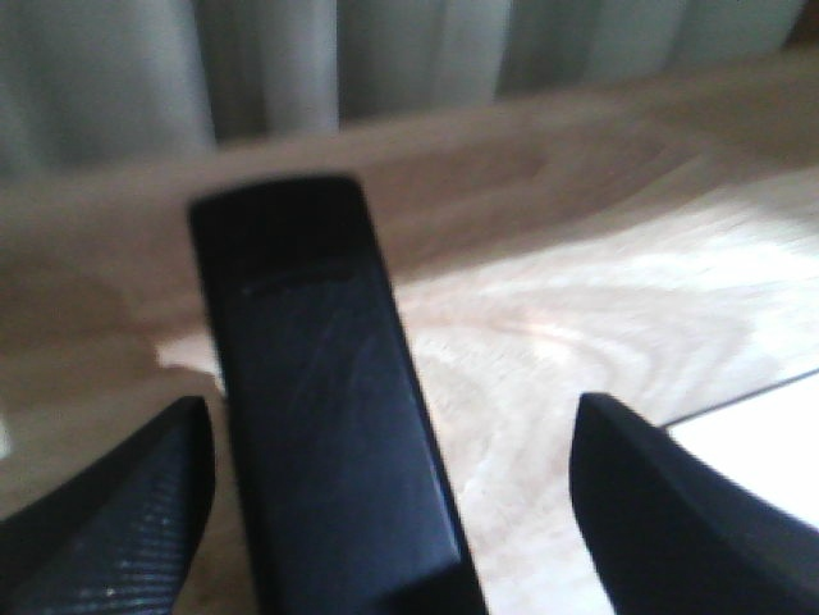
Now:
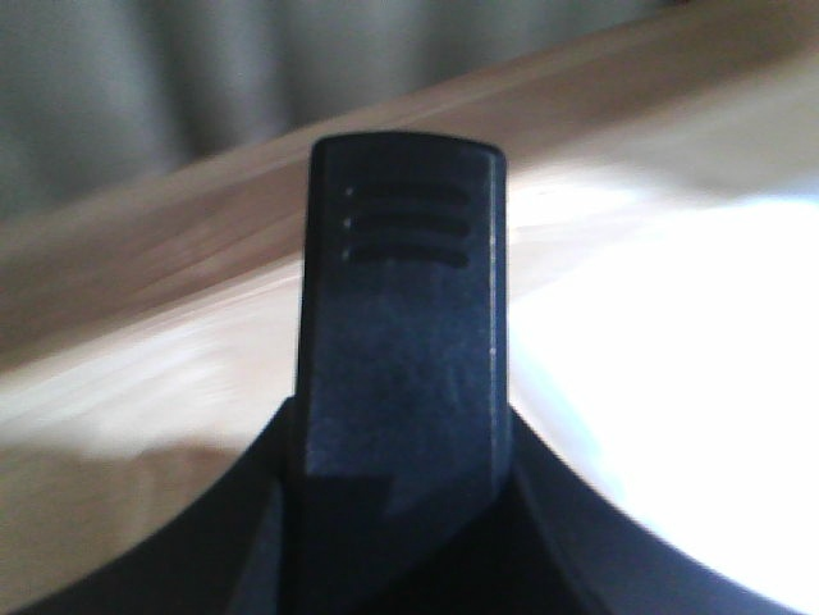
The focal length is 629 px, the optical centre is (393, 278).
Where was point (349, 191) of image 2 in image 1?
moved
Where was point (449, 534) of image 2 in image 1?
moved
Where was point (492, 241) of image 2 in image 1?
moved
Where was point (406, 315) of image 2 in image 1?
moved
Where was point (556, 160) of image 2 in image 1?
[766, 204]
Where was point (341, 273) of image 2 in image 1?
moved
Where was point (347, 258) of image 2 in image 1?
moved
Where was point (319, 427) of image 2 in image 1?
moved
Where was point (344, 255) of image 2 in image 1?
moved
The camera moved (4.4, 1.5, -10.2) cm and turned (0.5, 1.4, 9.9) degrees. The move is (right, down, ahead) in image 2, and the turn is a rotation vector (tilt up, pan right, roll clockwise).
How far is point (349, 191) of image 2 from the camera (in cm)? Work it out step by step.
Match in image 1: it moved, so can't triangulate
Depth ≈ 9.8 cm
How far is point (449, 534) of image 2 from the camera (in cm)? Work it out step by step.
Match in image 1: it moved, so can't triangulate
Depth ≈ 8.9 cm
